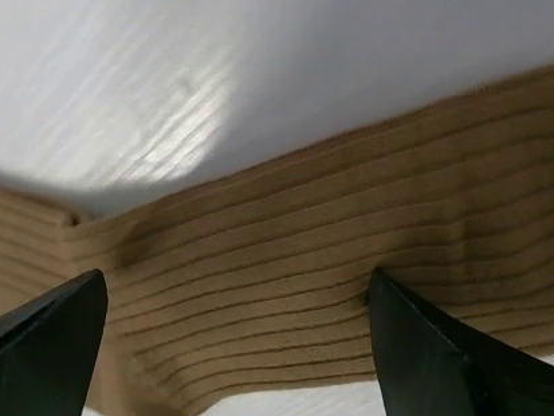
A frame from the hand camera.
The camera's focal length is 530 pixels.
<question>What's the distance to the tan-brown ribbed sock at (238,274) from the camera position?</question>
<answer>roughly 5.9 inches</answer>
